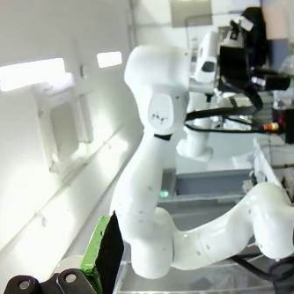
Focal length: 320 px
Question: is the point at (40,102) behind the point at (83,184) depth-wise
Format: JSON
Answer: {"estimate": false}

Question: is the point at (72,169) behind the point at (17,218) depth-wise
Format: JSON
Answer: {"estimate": true}

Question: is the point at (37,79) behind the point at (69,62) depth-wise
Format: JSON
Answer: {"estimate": false}

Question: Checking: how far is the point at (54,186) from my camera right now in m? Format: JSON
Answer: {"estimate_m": 2.71}

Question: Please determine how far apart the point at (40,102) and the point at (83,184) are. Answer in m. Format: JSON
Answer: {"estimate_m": 0.99}

